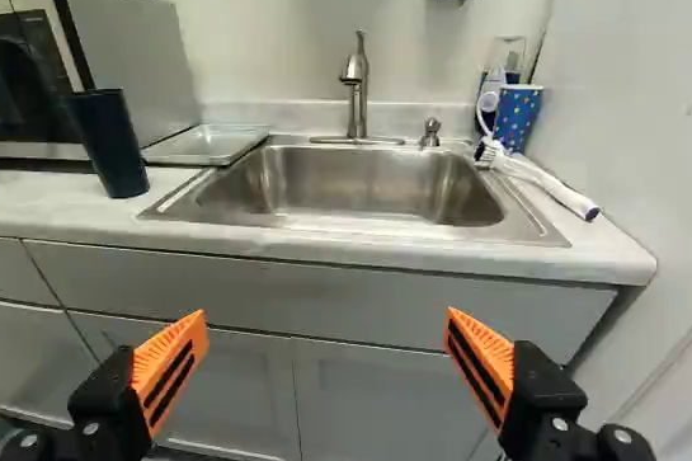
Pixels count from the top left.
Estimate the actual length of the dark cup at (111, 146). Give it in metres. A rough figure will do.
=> 0.17 metres
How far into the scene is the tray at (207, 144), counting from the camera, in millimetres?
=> 846 millimetres
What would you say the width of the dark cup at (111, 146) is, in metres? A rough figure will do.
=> 0.08 metres
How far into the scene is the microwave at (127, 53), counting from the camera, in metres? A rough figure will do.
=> 0.63 metres
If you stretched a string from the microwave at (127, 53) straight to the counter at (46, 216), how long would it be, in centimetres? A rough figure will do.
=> 39 centimetres
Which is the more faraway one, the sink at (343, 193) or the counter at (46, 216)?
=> the sink
